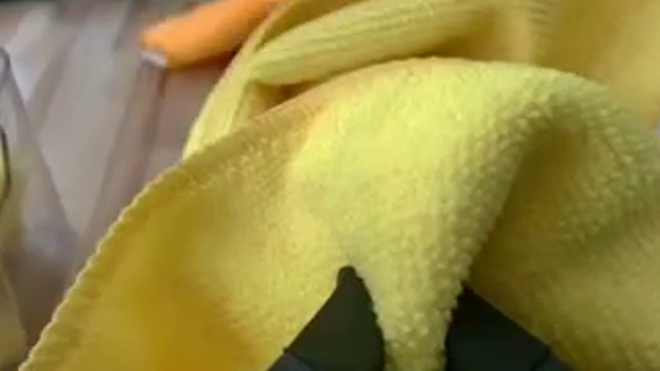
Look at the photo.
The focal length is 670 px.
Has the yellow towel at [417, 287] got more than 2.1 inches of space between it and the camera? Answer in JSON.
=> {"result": true}
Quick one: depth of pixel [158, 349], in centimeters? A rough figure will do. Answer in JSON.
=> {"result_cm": 13}
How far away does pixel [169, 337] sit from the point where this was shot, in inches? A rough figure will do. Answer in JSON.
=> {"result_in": 5}
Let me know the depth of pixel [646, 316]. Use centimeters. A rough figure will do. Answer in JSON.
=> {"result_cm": 9}
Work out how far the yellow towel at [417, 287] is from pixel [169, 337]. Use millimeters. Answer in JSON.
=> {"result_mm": 64}
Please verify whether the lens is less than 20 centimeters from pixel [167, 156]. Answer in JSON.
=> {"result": false}
